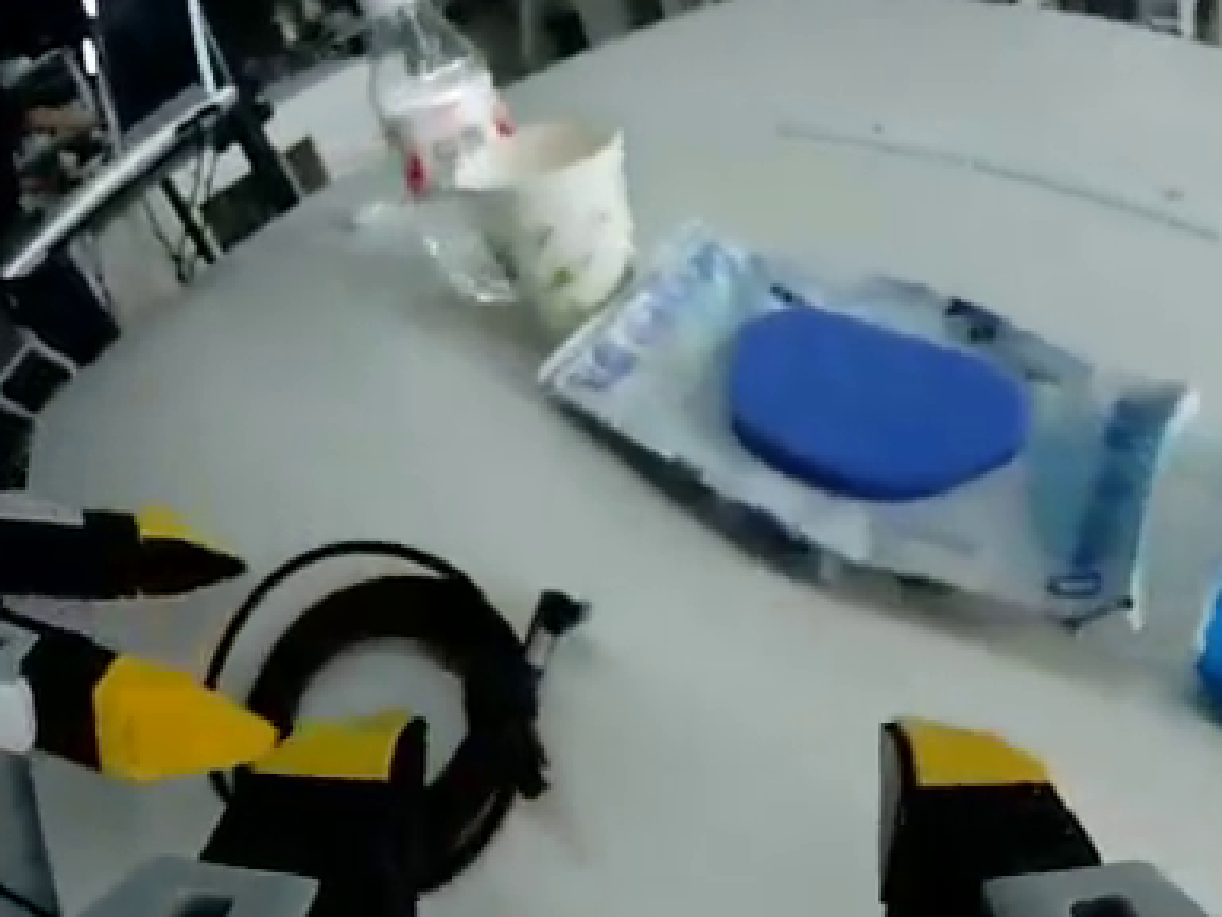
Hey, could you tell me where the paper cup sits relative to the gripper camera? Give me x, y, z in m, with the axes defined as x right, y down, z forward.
(-0.036, -0.087, 0.235)
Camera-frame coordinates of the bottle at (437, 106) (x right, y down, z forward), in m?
(-0.091, -0.143, 0.263)
